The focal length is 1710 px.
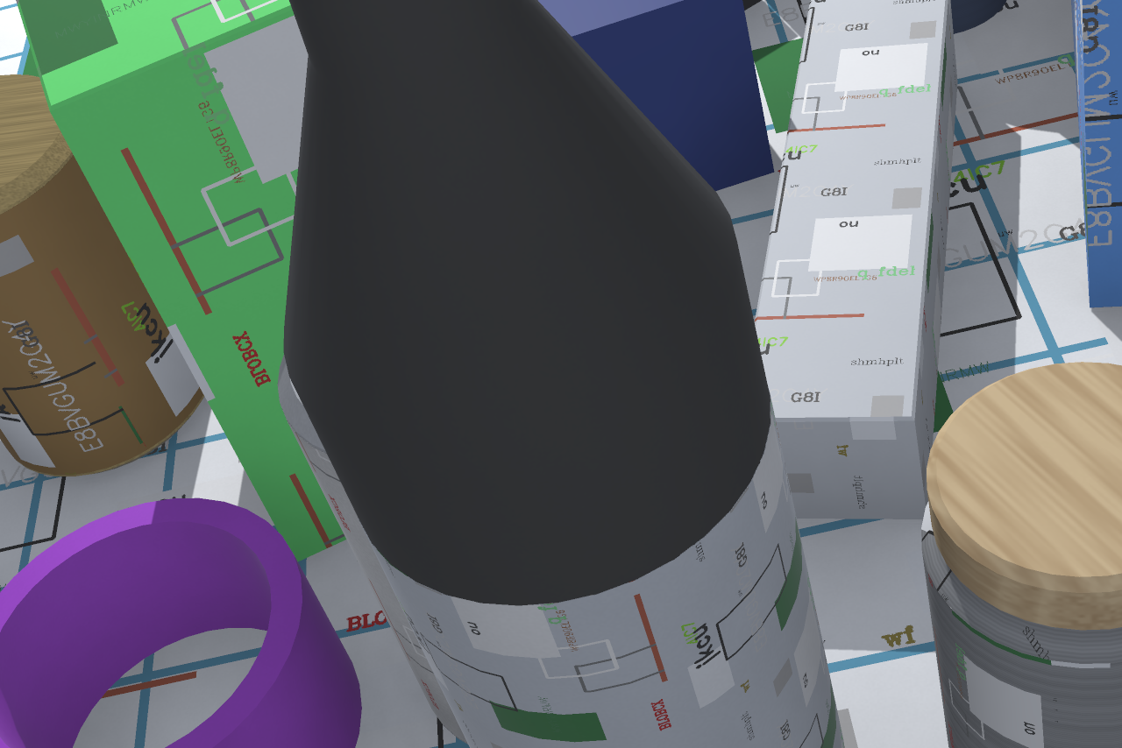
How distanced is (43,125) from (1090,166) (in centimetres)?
29.5

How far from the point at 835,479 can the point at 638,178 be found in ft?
0.719

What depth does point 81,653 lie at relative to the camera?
1.550ft

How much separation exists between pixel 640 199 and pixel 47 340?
0.303m

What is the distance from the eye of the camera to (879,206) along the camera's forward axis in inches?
19.31

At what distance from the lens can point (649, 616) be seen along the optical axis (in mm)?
282

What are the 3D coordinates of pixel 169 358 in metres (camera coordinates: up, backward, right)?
(0.005, -0.539, -0.123)

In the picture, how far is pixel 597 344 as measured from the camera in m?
0.248

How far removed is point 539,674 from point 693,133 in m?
0.302

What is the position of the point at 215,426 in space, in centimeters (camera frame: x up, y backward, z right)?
(-1.7, -55.2, -11.2)

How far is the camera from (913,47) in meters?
0.539

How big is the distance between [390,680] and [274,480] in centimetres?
6.5

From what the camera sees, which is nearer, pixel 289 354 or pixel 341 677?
pixel 289 354

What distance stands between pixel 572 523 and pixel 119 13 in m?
0.213

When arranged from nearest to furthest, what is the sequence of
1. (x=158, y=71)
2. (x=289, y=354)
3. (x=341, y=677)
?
(x=289, y=354), (x=158, y=71), (x=341, y=677)

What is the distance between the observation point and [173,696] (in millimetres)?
477

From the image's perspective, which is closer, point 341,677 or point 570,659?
point 570,659

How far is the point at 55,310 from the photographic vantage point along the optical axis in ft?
1.643

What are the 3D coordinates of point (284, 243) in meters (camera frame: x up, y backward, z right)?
(0.033, -0.432, -0.070)

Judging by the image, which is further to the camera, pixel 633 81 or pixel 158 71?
pixel 633 81

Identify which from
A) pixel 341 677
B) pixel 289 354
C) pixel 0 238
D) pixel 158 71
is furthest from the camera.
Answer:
pixel 0 238

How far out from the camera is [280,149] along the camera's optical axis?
16.35 inches

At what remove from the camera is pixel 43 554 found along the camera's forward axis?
1.507 feet
